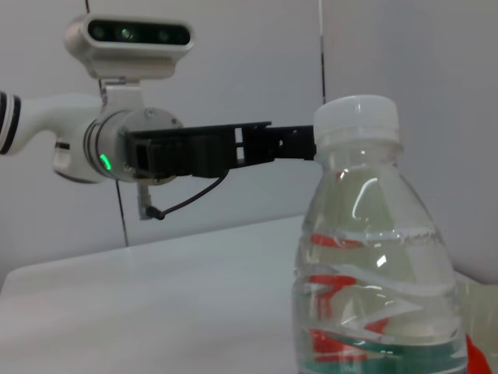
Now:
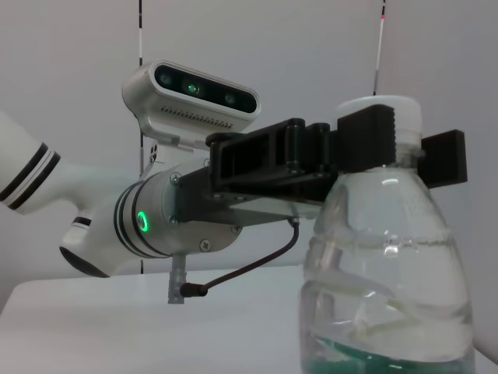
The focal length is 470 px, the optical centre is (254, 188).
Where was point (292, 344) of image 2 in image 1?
[273, 286]
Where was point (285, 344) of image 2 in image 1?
[266, 287]
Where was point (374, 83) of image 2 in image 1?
[320, 42]
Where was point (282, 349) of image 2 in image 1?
[264, 291]
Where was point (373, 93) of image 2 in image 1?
[320, 52]
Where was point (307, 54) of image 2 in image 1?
[253, 22]
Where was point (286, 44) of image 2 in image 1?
[232, 14]
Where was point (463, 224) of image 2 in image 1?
[412, 158]
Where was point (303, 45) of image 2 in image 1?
[248, 13]
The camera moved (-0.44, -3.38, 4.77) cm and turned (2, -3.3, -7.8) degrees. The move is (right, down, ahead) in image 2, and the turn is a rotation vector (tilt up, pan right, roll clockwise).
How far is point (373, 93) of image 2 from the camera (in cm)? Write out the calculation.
In image 1: (320, 52)
Lens distortion: small
Corrected for the turn = (320, 52) rotated by (-2, 3.3, 7.8) degrees = (364, 80)
Parallax in y = 80 - 93 = -13 px
Pixels from centre = 80 - 188 = -108 px
Depth = (focal length * move down - pixels from centre * move ahead) / parallax = (470 * (-3.38) - (-108) * 4.77) / (-13) = (-1588.6 - (-515.16)) / (-13) = -1073.44 / (-13) = 82.6 cm
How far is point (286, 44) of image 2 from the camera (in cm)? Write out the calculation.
In image 1: (232, 14)
Lens distortion: small
Corrected for the turn = (232, 14) rotated by (-2, 3.3, 7.8) degrees = (282, 33)
Parallax in y = 33 - 44 = -11 px
Pixels from centre = 33 - 188 = -155 px
Depth = (focal length * move down - pixels from centre * move ahead) / parallax = (470 * (-3.38) - (-155) * 4.77) / (-11) = (-1588.6 - (-739.35)) / (-11) = -849.25 / (-11) = 77.2 cm
